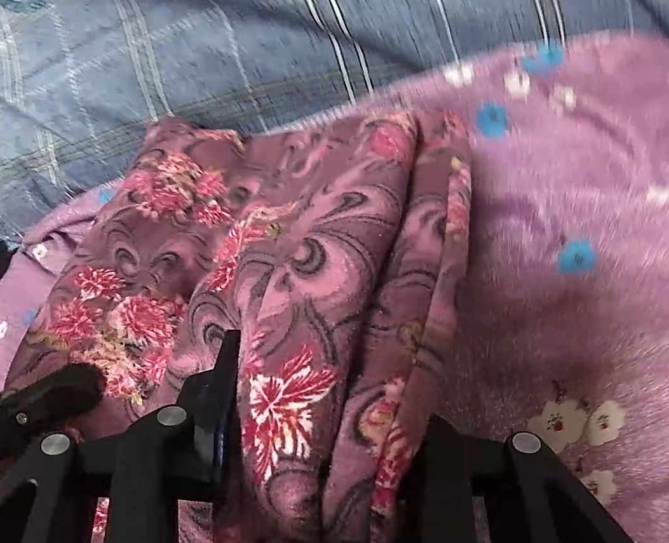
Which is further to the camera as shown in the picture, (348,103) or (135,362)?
(348,103)

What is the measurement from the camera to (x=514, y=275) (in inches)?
6.58

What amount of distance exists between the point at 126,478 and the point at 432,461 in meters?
0.061

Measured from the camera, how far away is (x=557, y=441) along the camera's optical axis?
0.416 feet

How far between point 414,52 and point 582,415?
21.5 cm

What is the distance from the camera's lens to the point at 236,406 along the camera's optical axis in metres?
0.088

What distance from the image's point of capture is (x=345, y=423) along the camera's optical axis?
7.6cm

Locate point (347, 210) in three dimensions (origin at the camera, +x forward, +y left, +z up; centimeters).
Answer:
(11.2, -0.4, 1.7)

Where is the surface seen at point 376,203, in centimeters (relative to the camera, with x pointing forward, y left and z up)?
(11.4, -1.3, 2.0)

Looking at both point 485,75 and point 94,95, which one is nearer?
point 485,75

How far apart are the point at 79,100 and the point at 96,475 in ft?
1.012

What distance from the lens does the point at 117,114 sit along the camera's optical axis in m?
0.257

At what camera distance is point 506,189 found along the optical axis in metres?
0.189

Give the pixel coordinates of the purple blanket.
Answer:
(628,249)

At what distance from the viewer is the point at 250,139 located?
0.790 feet

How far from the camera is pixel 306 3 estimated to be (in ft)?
0.650

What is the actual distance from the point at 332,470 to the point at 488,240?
5.60 inches

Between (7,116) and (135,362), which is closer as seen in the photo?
(135,362)
